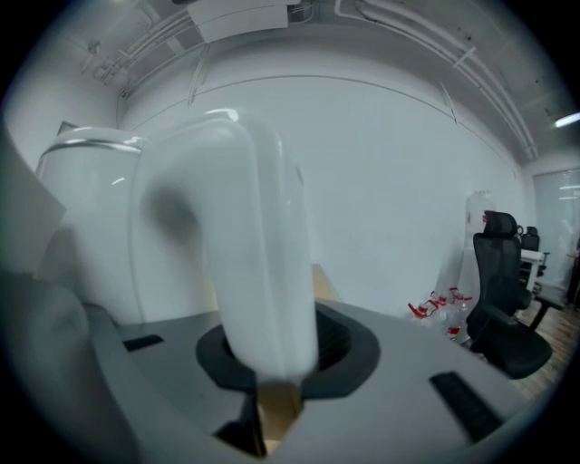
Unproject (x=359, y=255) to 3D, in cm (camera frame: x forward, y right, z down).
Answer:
(72.0, 38.0, 13.3)

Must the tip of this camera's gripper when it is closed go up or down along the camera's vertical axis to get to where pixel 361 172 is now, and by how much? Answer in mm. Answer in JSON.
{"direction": "up", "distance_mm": 384}

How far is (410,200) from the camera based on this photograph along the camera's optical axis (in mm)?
676

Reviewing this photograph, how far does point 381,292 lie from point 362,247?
335 millimetres

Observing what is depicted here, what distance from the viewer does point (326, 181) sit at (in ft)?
2.309

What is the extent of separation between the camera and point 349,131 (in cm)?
67.2

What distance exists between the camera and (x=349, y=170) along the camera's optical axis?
691 millimetres

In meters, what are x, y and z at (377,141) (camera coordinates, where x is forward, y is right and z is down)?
(0.664, 0.519, -0.544)

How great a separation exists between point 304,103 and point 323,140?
303 mm

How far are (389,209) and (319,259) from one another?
0.499 meters

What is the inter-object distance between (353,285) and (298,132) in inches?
37.11

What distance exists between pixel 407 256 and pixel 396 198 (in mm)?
361

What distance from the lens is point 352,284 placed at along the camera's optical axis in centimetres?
73.4

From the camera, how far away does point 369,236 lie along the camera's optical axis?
0.709 metres

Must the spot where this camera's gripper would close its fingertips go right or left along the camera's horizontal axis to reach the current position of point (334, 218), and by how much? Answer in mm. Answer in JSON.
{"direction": "right", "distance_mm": 238}

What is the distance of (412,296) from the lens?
71.4cm

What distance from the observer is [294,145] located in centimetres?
70.0

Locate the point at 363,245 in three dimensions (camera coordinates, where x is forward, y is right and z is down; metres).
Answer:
(0.715, 0.403, 0.076)

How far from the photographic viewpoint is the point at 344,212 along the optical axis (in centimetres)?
70.9

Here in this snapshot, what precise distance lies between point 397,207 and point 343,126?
1.894 feet

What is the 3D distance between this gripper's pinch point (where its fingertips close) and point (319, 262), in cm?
66.0

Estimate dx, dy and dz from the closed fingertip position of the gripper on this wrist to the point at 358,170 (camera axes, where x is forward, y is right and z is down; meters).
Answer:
(0.581, 0.380, -0.393)
